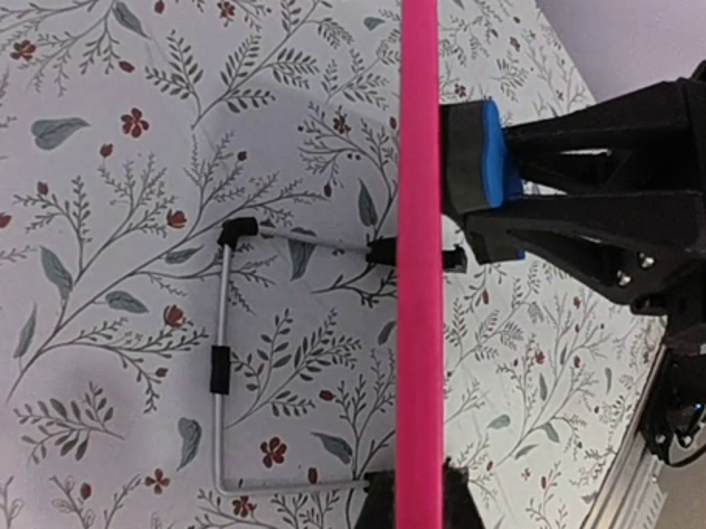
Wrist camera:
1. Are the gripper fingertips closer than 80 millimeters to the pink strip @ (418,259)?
yes
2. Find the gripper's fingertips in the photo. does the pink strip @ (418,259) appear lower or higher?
higher
